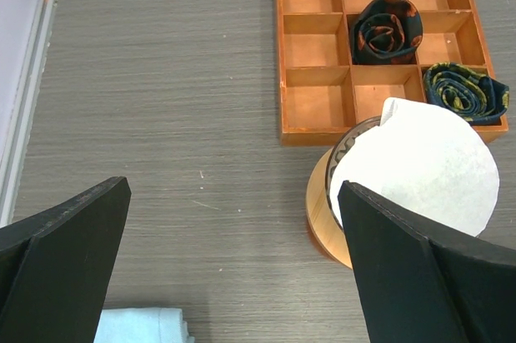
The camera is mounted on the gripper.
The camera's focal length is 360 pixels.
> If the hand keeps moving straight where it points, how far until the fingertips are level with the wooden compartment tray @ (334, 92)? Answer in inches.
11.2
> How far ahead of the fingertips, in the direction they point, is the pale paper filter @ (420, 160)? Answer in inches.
2.4
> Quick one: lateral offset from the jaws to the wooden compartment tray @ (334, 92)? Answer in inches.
right by 5.3
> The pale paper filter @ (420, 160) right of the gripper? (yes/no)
Yes
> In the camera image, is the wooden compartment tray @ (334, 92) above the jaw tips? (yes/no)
Yes
